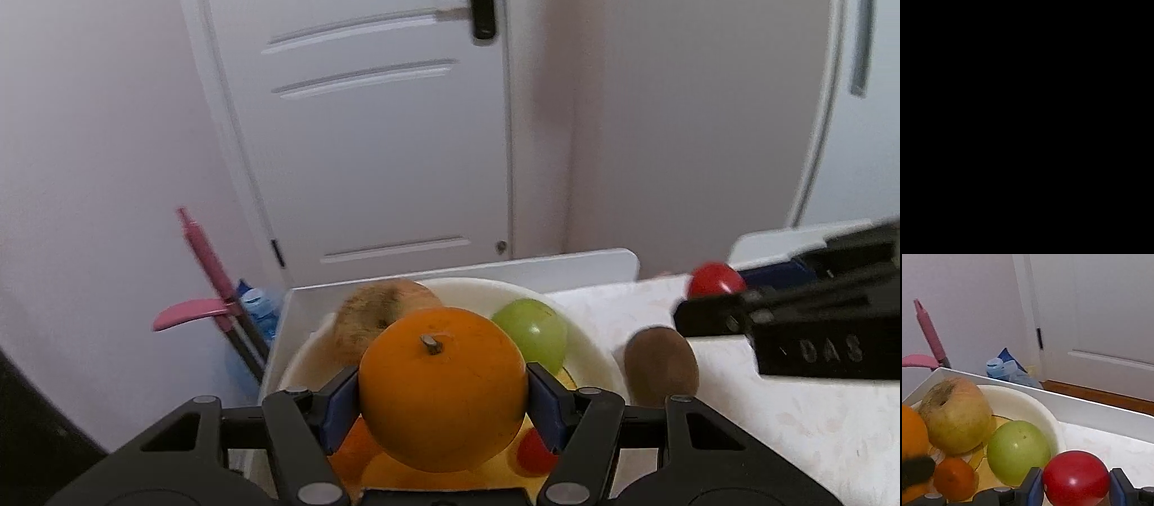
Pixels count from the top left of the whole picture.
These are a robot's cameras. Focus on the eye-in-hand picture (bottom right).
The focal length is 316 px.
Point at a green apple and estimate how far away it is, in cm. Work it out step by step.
Location: (1019, 452)
Opposite edges: (990, 469), (1041, 431)
Apparent span = sqrt((1041 - 990)^2 + (469 - 431)^2) = 64 px
True span ≈ 5.4 cm
Depth = focal length * true span / apparent span = 316 * 5.4 / 64 = 26.7 cm
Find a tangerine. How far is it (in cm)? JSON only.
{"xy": [955, 479], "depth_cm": 24.7}
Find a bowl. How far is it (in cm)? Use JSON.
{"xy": [1046, 420], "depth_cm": 29.2}
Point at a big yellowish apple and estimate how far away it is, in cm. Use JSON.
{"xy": [956, 416], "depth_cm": 26.5}
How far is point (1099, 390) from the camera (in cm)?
152.3
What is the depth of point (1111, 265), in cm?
107.3
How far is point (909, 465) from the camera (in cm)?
16.3
